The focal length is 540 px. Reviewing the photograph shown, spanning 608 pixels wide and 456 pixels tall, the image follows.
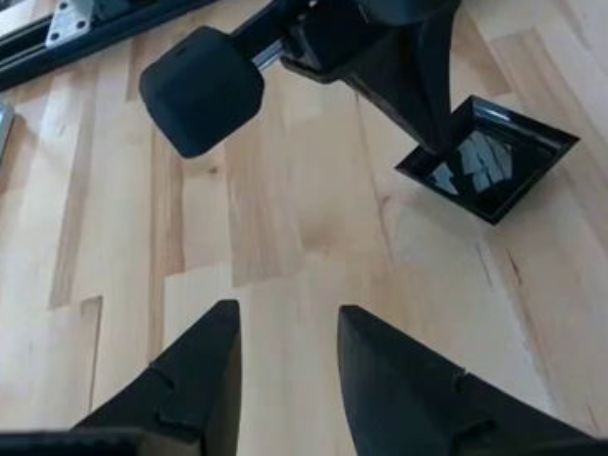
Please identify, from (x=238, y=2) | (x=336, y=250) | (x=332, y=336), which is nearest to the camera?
(x=332, y=336)

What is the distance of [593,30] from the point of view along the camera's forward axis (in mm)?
325

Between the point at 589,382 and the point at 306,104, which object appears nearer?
the point at 589,382

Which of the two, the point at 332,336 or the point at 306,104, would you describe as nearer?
the point at 332,336

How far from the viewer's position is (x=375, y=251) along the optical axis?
285 mm

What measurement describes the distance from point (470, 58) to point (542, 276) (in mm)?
154

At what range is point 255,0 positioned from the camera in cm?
45.5

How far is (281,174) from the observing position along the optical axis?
13.19 inches

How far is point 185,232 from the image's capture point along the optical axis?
33.2cm

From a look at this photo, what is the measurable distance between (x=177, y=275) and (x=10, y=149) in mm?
245

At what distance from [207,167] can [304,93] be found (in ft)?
0.276

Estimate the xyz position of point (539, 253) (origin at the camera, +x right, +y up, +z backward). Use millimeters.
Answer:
(108, -12, -260)

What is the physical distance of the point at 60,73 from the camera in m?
0.492

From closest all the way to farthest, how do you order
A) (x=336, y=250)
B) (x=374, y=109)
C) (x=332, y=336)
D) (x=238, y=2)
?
(x=332, y=336) < (x=336, y=250) < (x=374, y=109) < (x=238, y=2)

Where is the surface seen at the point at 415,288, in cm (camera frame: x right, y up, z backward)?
(5.3, -2.9, -26.8)

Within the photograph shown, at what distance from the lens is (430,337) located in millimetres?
252

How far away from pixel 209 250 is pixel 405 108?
0.482ft

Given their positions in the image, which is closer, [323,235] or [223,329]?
[223,329]

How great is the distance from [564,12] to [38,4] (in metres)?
0.540

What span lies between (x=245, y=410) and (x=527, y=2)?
11.88 inches

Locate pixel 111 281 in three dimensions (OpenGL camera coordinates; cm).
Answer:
(-12.2, -3.4, -32.7)

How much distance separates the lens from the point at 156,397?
2.57 inches

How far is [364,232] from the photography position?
11.58 inches
